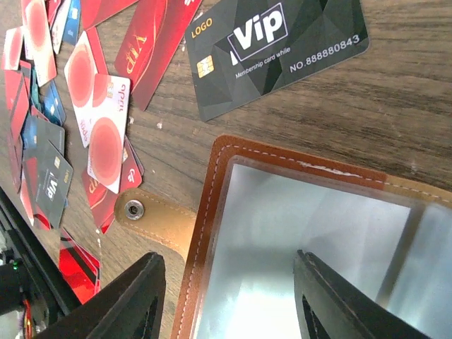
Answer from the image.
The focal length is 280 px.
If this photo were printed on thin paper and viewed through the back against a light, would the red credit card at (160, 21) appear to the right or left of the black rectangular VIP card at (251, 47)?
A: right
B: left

A

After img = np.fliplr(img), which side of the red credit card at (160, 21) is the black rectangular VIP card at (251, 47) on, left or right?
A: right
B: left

B

